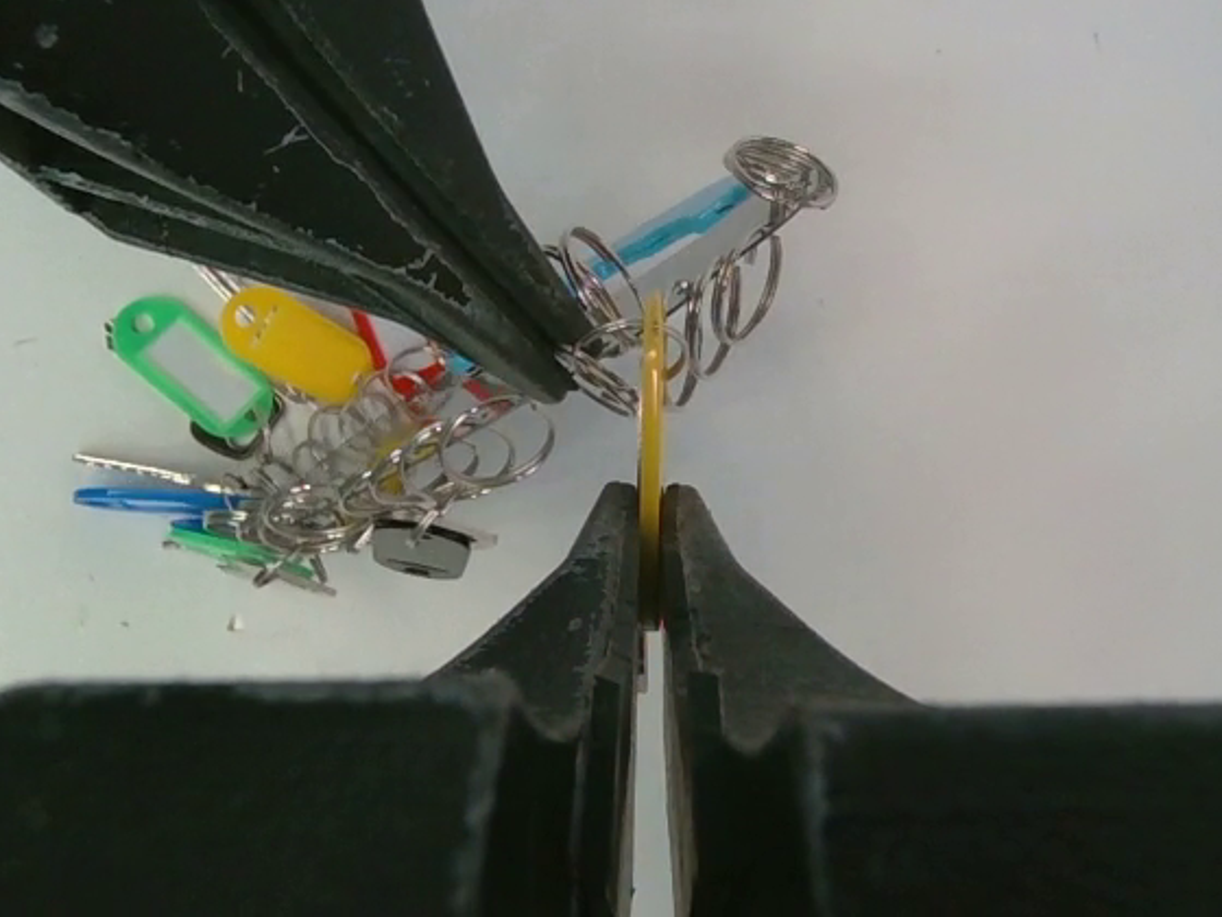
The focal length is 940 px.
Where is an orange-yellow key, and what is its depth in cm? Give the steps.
Location: (304, 350)
Edge pixels: (227, 302), (355, 383)
Apparent size = √((355 − 227)² + (383 − 302)²) = 151 px
Physical size ≈ 4.2 cm
Depth = focal length × physical size ÷ apparent size = 940 × 4.2 ÷ 151 = 26.1 cm
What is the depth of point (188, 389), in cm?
27.0
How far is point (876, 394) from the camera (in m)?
0.388
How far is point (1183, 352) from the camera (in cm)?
48.0
